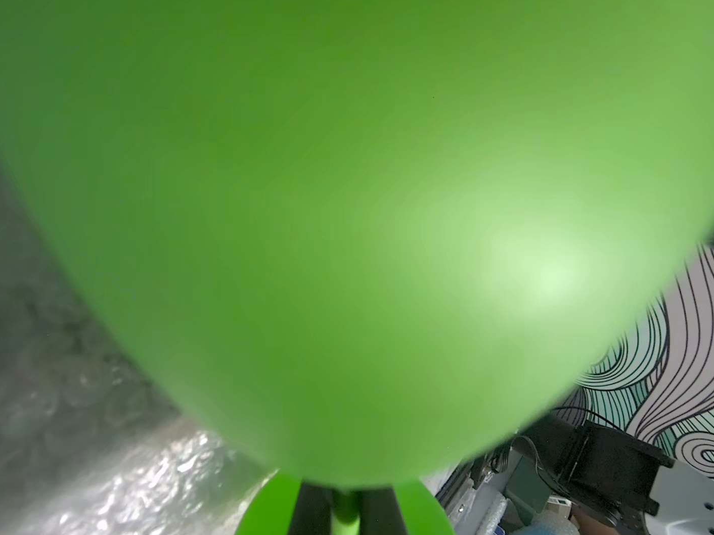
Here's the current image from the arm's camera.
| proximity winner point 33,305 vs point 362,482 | point 33,305 |
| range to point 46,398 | 6.6 cm |
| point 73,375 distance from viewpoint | 6.8 cm |
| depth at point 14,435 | 6.3 cm |
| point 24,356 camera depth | 6.1 cm |
